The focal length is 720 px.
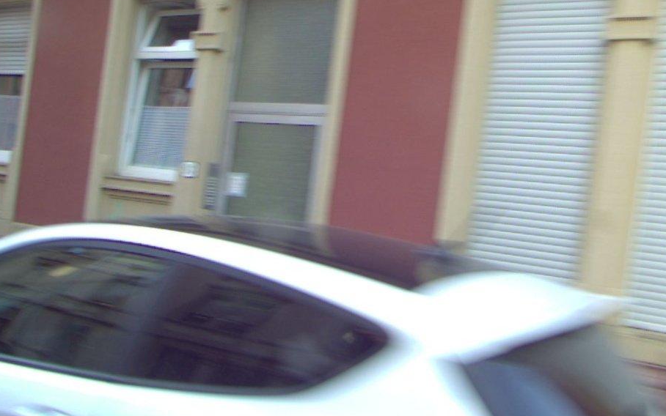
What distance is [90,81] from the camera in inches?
321

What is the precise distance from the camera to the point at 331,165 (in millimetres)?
6326

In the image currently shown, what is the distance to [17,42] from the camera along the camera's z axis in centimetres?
932

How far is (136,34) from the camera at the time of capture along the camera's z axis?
8.12m

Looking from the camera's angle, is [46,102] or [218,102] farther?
[46,102]

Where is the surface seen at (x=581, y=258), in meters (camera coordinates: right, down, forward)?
(1.81, 0.35, 5.19)

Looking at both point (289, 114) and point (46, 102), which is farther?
point (46, 102)

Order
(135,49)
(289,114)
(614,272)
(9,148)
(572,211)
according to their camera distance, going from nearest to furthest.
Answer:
(614,272) < (572,211) < (289,114) < (135,49) < (9,148)

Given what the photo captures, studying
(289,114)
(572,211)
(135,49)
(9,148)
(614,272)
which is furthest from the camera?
(9,148)

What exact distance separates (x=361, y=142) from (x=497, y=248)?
1.45 metres

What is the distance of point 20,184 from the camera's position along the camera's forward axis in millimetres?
8661

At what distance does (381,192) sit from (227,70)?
2.23 metres

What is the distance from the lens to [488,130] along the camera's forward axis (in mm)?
5768

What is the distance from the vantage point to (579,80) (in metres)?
5.44

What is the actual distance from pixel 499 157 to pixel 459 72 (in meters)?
0.72

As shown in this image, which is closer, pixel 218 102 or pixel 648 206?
pixel 648 206

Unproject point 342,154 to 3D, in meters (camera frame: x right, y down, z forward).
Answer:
(0.09, -0.44, 6.27)

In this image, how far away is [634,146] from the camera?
501 centimetres

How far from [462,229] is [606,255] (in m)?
1.13

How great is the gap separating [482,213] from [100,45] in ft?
15.7

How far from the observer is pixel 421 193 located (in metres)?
5.84

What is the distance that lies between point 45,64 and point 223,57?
2.66 meters

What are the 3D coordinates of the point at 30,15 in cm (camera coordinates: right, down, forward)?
(-371, -228, 913)
